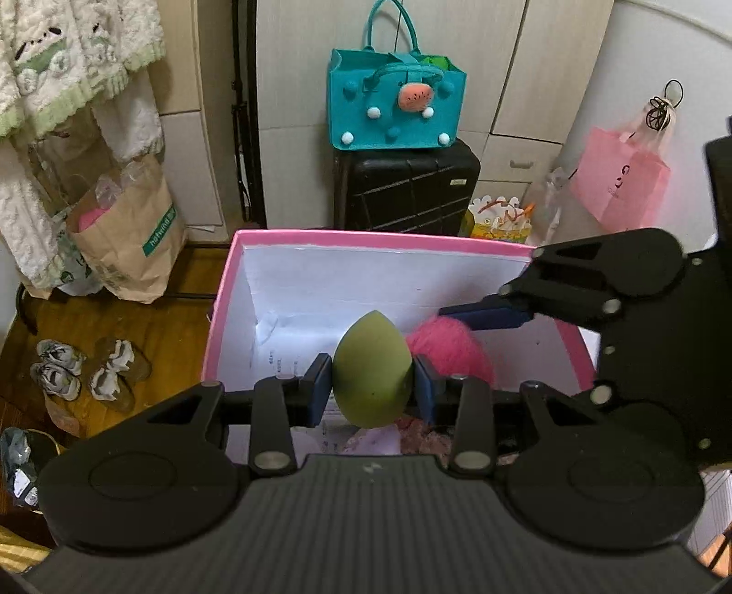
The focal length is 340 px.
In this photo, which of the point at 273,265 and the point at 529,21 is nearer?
the point at 273,265

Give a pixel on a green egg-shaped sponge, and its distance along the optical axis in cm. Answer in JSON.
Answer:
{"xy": [371, 368], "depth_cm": 13.1}

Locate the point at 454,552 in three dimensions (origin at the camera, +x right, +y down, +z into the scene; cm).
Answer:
(1.2, 3.7, 3.5)

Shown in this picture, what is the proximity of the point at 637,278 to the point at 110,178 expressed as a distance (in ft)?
3.275

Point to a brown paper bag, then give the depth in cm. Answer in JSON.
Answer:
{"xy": [132, 233], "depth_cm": 68.8}

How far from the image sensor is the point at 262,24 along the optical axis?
57.1 centimetres

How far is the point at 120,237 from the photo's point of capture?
656 mm

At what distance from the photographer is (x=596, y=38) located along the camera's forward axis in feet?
2.223

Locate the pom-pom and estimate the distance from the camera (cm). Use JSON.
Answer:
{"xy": [450, 347], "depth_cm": 16.1}

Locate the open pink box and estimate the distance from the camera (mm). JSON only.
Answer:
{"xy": [320, 237], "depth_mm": 198}

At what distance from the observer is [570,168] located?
1000mm

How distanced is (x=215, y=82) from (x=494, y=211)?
3.305 feet

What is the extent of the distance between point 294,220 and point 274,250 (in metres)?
0.879

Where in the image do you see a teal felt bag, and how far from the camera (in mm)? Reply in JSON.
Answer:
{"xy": [395, 107], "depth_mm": 639}

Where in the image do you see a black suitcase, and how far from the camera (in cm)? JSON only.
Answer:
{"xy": [407, 187], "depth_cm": 76.4}

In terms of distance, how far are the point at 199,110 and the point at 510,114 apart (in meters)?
0.918

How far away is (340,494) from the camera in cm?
4.6

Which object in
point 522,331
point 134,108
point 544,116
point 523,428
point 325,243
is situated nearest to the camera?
point 523,428

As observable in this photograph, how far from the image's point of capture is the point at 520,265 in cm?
22.2

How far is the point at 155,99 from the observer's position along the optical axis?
720mm

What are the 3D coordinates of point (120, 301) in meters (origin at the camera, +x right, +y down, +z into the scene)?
(-0.868, 0.068, 0.958)

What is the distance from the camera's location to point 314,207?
1020 millimetres

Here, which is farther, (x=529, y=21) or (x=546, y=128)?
(x=546, y=128)
